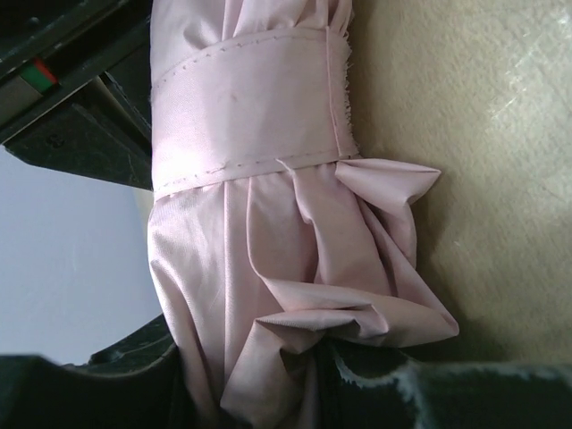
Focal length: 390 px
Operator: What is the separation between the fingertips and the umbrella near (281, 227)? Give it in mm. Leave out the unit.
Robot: 60
